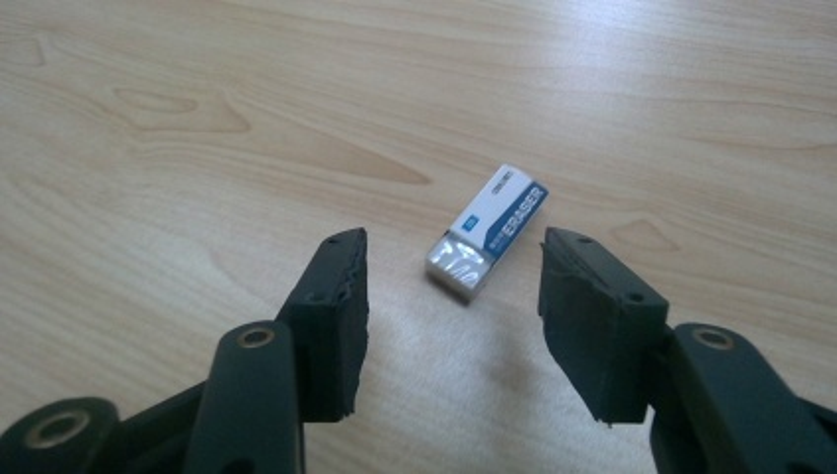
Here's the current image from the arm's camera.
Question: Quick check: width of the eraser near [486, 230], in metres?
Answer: 0.017 m

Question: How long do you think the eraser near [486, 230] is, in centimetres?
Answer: 4.4 cm

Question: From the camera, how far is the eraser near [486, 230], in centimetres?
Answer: 12.9 cm

